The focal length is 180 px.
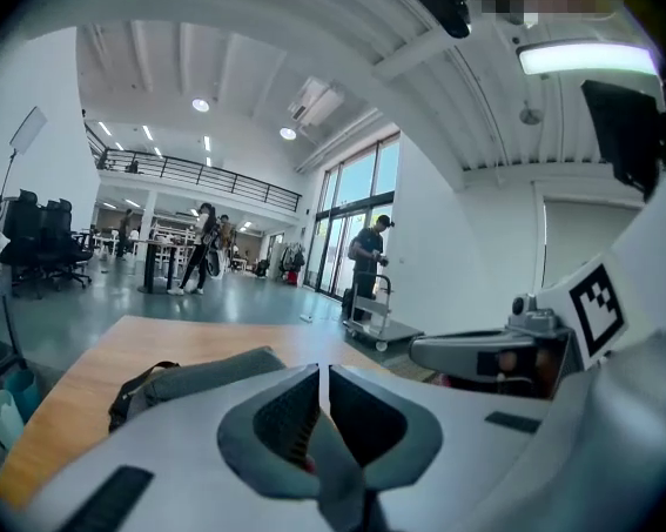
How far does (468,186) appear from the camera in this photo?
2.219 metres

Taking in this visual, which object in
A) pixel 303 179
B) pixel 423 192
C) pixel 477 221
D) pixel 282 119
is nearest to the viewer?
pixel 477 221

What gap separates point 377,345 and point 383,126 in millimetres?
4703

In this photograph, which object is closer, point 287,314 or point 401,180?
point 287,314

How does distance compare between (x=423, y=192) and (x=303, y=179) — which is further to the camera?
(x=303, y=179)

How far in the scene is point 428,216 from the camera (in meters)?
2.755

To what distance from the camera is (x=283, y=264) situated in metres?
6.154

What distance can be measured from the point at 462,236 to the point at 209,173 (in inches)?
288.11

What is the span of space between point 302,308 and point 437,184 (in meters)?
3.289

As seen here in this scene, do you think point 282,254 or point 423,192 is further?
point 282,254

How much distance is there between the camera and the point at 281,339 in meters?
0.747

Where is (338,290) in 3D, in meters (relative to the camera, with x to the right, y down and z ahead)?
(0.162, 0.667, 4.742)

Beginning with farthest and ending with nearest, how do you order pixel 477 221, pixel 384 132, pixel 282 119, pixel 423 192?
pixel 282 119 → pixel 384 132 → pixel 423 192 → pixel 477 221

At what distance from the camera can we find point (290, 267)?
6.036 m

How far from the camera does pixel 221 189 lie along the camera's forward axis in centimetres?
519.8

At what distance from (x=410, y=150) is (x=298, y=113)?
10.287 ft

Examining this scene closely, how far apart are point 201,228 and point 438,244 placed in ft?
12.217

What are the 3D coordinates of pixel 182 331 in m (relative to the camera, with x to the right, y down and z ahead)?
(-0.622, 0.268, 0.561)

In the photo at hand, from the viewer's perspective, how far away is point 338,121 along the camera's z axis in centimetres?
447.7

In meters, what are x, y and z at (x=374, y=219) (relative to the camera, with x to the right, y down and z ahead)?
(0.994, -1.138, 4.177)

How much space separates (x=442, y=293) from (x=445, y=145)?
78.41 inches

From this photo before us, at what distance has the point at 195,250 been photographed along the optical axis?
2.359 metres

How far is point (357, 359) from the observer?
69.6cm
